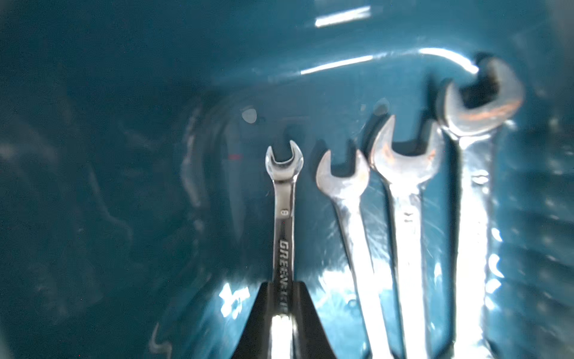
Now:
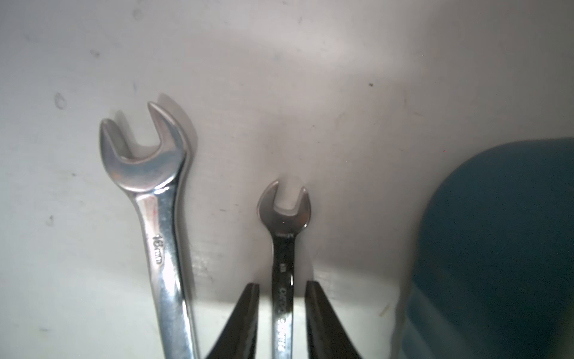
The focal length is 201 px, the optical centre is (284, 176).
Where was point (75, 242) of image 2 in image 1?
out of view
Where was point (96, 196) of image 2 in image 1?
out of view
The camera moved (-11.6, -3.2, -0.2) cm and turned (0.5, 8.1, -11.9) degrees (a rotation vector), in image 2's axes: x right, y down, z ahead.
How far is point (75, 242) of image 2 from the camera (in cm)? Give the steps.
In image 1: out of view, so can't triangulate
Depth by eye ≈ 8.8 cm
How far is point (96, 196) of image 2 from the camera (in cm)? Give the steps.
In image 1: out of view, so can't triangulate
Depth by eye ≈ 8.5 cm
